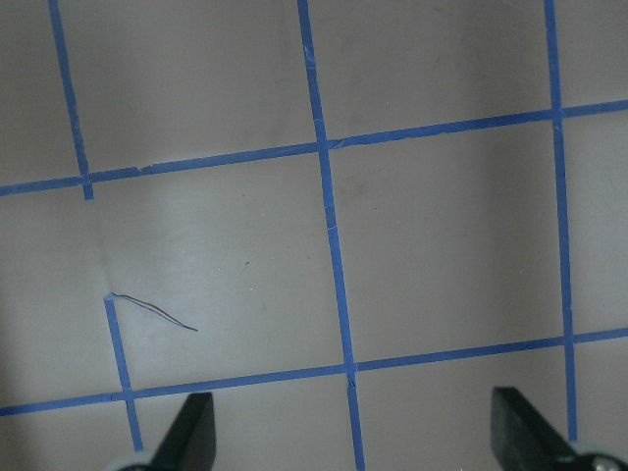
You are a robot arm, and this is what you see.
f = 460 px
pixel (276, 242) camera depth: 478 mm
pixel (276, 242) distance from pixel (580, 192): 319 mm
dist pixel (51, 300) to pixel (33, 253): 53 mm
